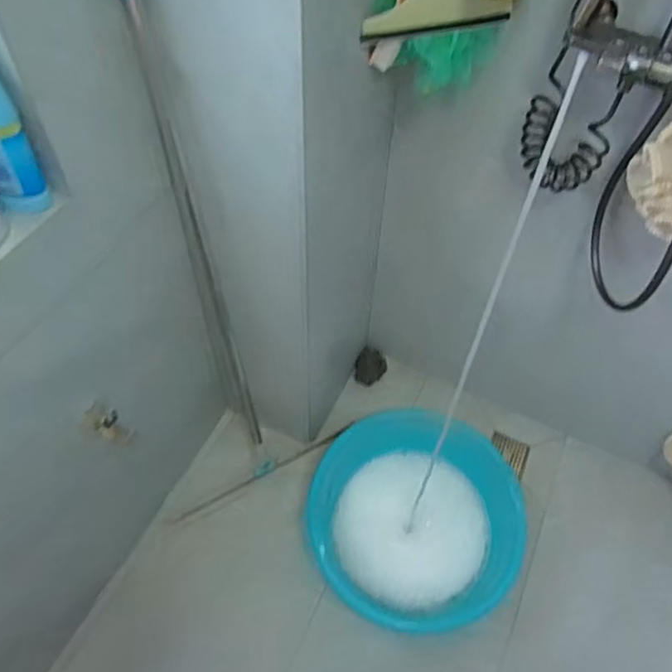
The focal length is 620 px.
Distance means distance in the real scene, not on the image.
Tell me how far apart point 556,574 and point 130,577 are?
91.7 cm

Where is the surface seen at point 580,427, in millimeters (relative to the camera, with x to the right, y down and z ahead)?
(625, 230, 1541)

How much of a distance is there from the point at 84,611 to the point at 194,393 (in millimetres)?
464

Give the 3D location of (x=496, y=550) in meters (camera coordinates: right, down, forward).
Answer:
(0.361, 0.473, 1.383)

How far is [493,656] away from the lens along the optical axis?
52.19 inches

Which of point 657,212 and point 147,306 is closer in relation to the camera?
point 657,212

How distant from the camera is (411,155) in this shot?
1.155 m

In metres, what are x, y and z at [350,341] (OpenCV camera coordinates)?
(0.044, 0.011, 1.626)

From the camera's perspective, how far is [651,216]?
0.833 m

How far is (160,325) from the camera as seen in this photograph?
1.205 m

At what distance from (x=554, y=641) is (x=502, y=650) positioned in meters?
0.118

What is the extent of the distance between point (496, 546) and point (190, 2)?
47.72 inches

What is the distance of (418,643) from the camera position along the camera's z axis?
1.333m

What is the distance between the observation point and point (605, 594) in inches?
53.38

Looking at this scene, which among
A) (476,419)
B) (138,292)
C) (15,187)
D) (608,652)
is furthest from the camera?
(476,419)

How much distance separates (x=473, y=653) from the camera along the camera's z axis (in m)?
1.323

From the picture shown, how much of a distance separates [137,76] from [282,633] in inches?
43.85

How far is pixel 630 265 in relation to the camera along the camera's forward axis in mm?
1052

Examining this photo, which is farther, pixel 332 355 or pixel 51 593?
pixel 332 355

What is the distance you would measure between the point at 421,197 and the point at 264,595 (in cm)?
91.2

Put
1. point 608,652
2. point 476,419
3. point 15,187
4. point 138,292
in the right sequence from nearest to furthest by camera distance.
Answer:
point 15,187 → point 138,292 → point 608,652 → point 476,419

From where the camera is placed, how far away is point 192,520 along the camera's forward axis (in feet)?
4.690
